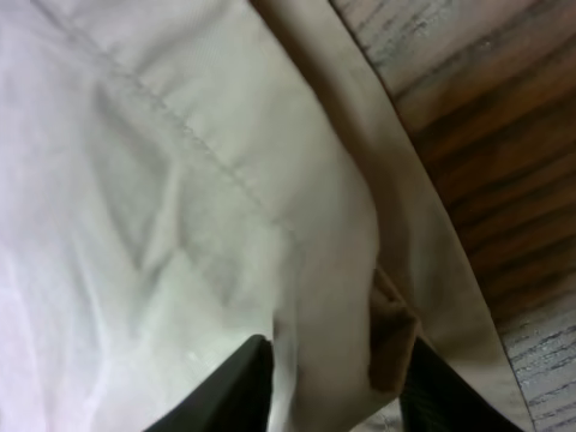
Gripper needs to face the cloth located at (167, 229). What's the shift across and up/down? Answer: Left by 4.5 cm, then up by 2.4 cm
In gripper-forward terms, how far away is the cloth located at (167, 229) from the tips? Answer: 2.1 cm
